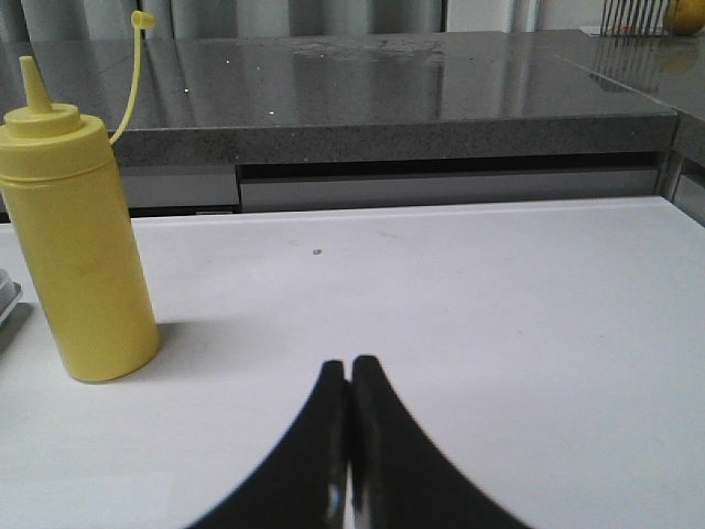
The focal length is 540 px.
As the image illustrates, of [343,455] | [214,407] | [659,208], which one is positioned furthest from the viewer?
[659,208]

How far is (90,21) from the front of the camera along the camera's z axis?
1056mm

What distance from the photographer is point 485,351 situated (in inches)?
15.09

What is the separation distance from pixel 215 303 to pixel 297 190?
0.19 metres

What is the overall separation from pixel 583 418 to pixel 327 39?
2.893 ft

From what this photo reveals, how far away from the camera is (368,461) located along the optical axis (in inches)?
3.04

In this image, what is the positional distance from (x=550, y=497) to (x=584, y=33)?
96.9cm

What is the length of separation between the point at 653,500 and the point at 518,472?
0.07 m

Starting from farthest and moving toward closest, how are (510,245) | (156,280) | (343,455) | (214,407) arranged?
(510,245) > (156,280) > (214,407) > (343,455)

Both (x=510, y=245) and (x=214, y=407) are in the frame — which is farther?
(x=510, y=245)

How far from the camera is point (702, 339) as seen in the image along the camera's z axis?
0.39m

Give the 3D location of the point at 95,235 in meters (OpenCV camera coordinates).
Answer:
(-0.148, -0.010, 0.319)

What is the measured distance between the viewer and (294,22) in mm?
1087

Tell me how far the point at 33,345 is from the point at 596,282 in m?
0.44

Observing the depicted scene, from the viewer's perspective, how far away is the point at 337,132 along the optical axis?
0.54m

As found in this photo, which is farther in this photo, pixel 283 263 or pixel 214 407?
pixel 283 263

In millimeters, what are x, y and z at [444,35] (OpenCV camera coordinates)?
(180, -409, 1033)

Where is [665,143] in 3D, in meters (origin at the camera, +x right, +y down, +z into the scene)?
(0.325, -0.111, 0.562)

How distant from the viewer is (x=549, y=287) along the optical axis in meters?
0.45

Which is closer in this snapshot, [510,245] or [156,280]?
[156,280]

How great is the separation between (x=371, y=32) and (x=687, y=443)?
3.190 feet

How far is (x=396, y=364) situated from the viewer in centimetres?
37.3

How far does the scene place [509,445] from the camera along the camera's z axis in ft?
1.02
